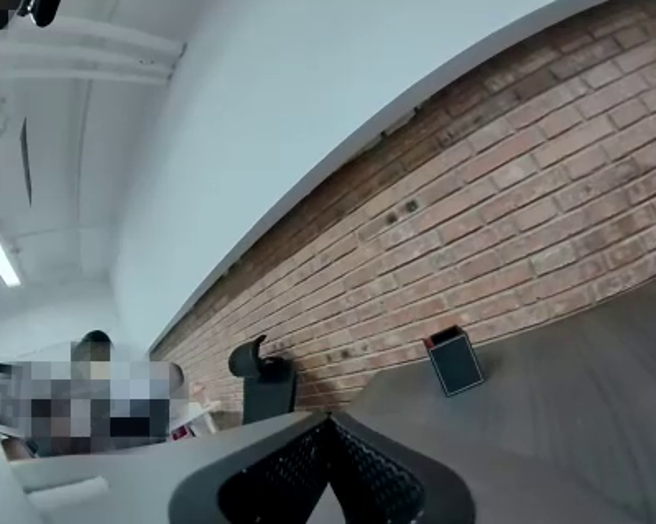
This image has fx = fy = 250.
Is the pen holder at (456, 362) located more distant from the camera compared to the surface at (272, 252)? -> nope
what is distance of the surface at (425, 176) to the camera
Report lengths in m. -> The depth is 0.67 meters.
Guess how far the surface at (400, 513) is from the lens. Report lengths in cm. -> 5 centimeters from the camera.
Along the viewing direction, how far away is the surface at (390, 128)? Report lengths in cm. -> Somewhere near 71 centimeters.
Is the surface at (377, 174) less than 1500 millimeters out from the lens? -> yep
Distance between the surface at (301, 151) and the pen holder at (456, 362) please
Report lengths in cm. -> Straight line: 71 centimeters.
